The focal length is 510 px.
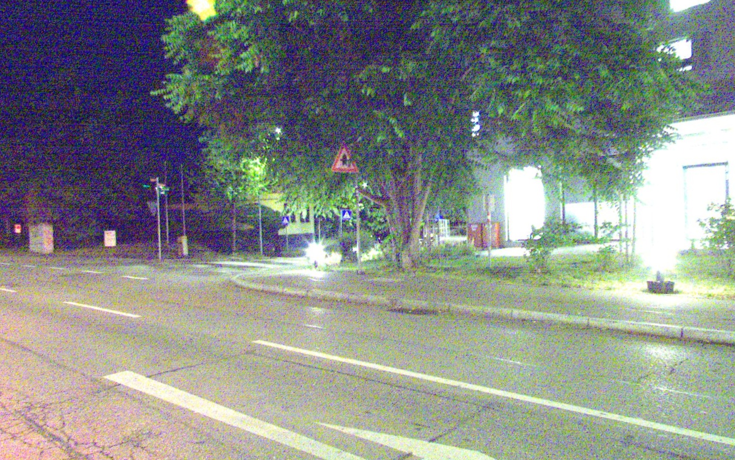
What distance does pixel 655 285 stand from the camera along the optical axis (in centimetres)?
879

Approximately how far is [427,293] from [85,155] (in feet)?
88.3

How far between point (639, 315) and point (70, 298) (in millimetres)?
10688

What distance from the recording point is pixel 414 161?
42.4 feet

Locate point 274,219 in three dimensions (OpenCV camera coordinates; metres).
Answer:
(-7.27, -0.80, 39.85)

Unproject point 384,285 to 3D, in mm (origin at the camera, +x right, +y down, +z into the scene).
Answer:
(361, 1121, 10624)

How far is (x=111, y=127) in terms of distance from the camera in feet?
96.2

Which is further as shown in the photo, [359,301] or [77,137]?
[77,137]

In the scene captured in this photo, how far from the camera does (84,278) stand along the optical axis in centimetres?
1535

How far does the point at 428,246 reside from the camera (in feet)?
57.7

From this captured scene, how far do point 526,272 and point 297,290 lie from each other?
5.27m

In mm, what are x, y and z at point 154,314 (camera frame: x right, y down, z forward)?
(-3589, 1390, 8556)

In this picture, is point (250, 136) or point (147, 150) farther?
point (147, 150)

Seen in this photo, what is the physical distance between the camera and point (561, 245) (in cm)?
1060

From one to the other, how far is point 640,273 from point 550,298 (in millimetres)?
3838

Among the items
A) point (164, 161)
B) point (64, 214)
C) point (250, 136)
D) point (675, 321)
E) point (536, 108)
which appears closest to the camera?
point (675, 321)

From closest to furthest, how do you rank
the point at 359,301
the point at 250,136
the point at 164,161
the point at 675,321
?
the point at 675,321 < the point at 359,301 < the point at 250,136 < the point at 164,161

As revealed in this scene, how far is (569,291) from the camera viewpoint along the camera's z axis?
9.04 m

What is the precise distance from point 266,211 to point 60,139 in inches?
583

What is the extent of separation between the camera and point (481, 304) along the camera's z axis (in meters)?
8.22

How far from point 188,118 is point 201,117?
315mm

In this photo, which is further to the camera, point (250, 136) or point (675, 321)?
point (250, 136)

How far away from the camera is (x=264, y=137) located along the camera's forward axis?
37.5 feet
